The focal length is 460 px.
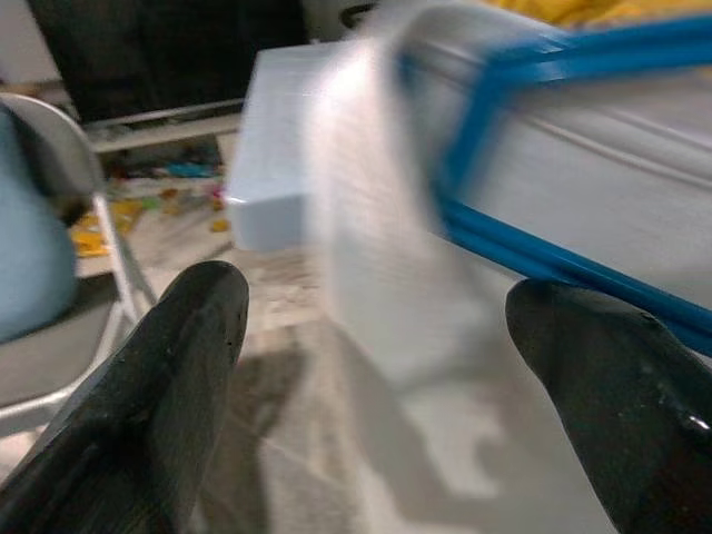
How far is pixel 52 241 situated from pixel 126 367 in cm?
85.5

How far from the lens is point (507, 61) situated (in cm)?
9.0

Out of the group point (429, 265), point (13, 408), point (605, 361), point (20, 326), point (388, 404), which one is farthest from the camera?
point (20, 326)

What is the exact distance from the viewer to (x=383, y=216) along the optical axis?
0.369 feet

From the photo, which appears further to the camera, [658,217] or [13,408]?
[13,408]

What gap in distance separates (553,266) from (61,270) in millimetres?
869

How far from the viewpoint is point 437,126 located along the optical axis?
0.11 m

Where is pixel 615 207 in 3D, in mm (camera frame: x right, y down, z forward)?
(57, -14, 100)

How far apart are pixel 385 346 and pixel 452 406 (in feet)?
0.09

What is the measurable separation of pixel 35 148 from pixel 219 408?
0.93m

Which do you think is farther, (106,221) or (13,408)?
(106,221)

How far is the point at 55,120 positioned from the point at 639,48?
95.3 cm

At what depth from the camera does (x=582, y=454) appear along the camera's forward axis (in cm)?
8.0

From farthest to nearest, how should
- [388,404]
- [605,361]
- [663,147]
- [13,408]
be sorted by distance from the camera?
[13,408] > [388,404] > [663,147] > [605,361]

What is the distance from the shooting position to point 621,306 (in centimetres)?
7.8

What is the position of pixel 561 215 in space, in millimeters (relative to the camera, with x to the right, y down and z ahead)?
(46, -12, 104)

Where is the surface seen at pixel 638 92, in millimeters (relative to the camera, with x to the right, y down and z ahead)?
(55, -35, 90)

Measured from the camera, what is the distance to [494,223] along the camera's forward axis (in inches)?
4.18

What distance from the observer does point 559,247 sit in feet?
0.34

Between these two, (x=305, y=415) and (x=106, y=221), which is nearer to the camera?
(x=106, y=221)

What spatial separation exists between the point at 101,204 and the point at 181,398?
87.6cm

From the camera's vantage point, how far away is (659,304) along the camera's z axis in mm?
95

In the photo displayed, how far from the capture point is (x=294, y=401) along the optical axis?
1062mm
